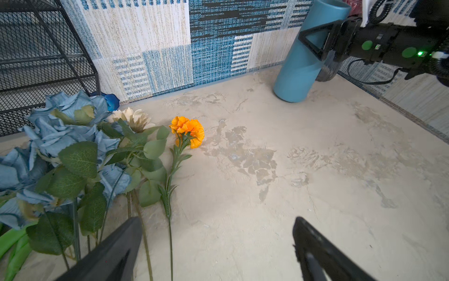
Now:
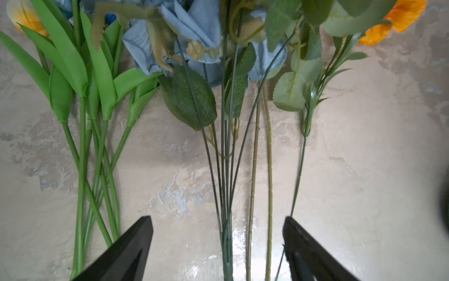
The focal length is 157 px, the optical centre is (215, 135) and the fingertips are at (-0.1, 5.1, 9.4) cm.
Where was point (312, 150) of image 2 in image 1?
[178, 224]
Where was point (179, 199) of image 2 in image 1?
out of view
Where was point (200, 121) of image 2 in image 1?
[60, 246]
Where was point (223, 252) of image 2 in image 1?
out of view
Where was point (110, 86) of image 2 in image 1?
out of view
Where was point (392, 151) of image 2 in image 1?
[227, 200]
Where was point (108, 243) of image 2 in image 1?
out of view
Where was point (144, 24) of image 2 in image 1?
[14, 199]
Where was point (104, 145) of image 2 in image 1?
out of view
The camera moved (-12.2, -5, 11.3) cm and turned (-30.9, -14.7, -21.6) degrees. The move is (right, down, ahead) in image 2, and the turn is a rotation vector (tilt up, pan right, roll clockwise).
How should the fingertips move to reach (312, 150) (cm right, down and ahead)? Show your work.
Match in image 1: (178, 224)
Lens distortion: small
Without the rotation = (178, 224) rotated by (30.9, 14.7, 21.6) degrees = (210, 122)
Parallax in x = 210 − 312 = -102 px
Pixels from centre = 210 − 215 = -5 px
Depth = (focal length × move right − pixels from centre × move ahead) / parallax = (157 × (-12.2) − (-5) × 11.3) / (-102) = (-1915.4 − (-56.5)) / (-102) = -1858.9 / (-102) = 18.2 cm
Right of the camera = (x − centre x) × depth / focal length = (312 − 215) × 18.2 / 157 = 11.2 cm
Down from the camera = (y − centre y) × depth / focal length = (150 − 135) × 18.2 / 157 = 1.7 cm
From the fingertips = (right, down, depth) − fingertips = (11.2, 1.7, 18.2) − (-0.1, 5.1, 9.4) = (11.3, -3.4, 8.8) cm
Between the fingers? no
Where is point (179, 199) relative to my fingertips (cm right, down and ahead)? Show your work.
Match in image 1: out of view, so can't triangulate
Estimated depth ≈ 18.3 cm
Right of the camera ≈ -4.3 cm
Down from the camera ≈ 6.9 cm
From the fingertips = (right, down, depth) − fingertips = (-4.3, 6.9, 18.3) − (-0.1, 5.1, 9.4) = (-4.2, 1.8, 8.9) cm
Between the fingers? no
